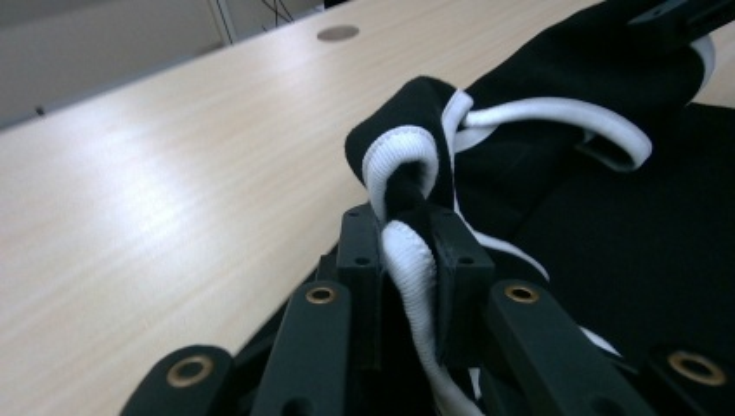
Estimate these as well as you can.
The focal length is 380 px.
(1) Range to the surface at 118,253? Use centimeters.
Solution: 21.3 cm
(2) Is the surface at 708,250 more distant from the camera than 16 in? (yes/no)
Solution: no
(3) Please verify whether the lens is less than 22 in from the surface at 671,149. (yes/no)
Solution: yes
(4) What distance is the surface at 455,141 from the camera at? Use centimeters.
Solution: 18.9 cm
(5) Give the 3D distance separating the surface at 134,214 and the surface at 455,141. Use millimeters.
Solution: 201 mm
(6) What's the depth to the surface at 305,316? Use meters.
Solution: 0.065 m
